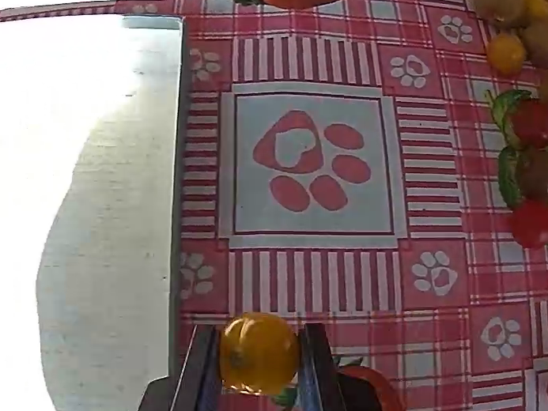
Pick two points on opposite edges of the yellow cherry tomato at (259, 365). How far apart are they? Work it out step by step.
Actual size ~ 2.1 cm
Edges: (259, 312), (259, 395)
Apparent size = 395 - 312 = 83 px
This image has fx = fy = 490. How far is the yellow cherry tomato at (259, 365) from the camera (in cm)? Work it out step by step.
Distance from the camera = focal length * actual size / apparent size = 490 * 2.1 / 83 = 12.4 cm
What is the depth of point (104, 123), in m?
0.20
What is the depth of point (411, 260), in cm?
18.6
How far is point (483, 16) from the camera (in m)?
0.22
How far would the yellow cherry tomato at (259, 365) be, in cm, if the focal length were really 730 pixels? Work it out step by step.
Distance from the camera = focal length * actual size / apparent size = 730 * 2.1 / 83 = 18.5 cm
